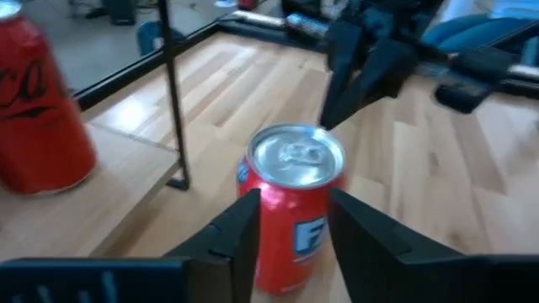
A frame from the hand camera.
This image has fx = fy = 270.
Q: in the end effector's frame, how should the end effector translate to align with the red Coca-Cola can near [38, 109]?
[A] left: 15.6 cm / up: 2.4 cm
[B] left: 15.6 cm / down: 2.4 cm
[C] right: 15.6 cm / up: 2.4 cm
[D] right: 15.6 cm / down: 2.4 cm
A

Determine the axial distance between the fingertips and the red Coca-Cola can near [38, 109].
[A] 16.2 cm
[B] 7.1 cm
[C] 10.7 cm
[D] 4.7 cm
B

